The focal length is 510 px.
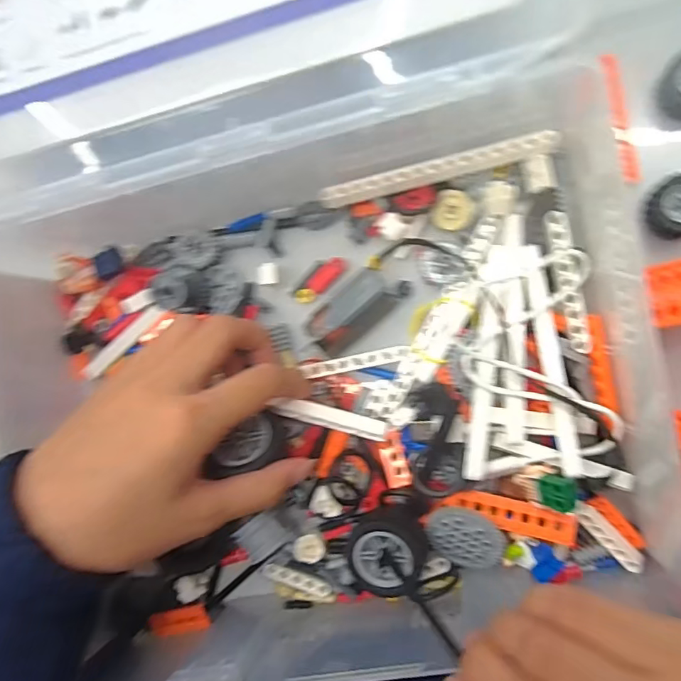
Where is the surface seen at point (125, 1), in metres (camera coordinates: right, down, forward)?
(-0.088, -0.140, 0.231)

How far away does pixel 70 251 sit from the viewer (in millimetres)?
298

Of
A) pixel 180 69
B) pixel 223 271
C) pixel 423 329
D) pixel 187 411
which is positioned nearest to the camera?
pixel 187 411

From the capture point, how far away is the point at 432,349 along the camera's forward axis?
0.268 metres

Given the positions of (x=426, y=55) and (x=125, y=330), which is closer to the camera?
(x=426, y=55)

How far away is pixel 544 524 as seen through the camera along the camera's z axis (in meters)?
0.243

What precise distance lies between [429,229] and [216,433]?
15.0cm

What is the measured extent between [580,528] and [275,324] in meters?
0.196

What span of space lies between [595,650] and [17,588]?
7.79 inches

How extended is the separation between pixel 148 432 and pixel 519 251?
7.64 inches

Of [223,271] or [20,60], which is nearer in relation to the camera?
[20,60]

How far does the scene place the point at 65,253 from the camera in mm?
298

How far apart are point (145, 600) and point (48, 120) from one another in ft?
0.857

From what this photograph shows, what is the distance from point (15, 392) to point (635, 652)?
297mm

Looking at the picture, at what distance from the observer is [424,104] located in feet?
0.704

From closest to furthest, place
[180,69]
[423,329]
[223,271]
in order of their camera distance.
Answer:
[180,69] → [423,329] → [223,271]

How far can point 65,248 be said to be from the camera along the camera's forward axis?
0.974ft

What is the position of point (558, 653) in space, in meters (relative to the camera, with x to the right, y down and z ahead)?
(0.067, 0.097, 0.146)

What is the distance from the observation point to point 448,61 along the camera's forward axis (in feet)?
0.689

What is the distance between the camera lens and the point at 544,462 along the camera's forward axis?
24.3cm

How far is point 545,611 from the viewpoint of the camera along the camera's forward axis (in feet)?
0.511

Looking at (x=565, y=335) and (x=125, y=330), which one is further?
(x=125, y=330)

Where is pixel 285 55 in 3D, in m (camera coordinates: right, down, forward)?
(-0.022, -0.116, 0.221)
